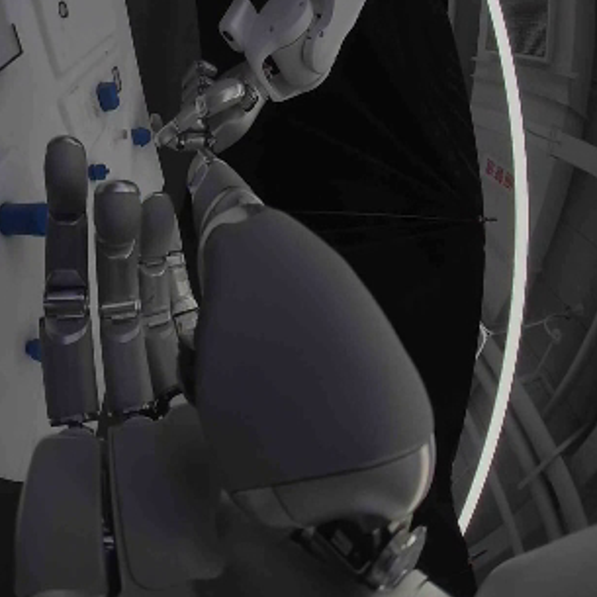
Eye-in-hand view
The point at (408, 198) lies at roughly 924 mm from the camera.
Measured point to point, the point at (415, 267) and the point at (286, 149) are 578 mm apart.
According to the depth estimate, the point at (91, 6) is 124 mm from the camera.
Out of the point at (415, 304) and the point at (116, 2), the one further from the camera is the point at (415, 304).
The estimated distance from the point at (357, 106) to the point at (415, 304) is 605 mm.
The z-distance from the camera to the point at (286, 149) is 808 mm.
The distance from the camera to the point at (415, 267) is 955 mm.
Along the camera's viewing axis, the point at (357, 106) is 819 mm out.
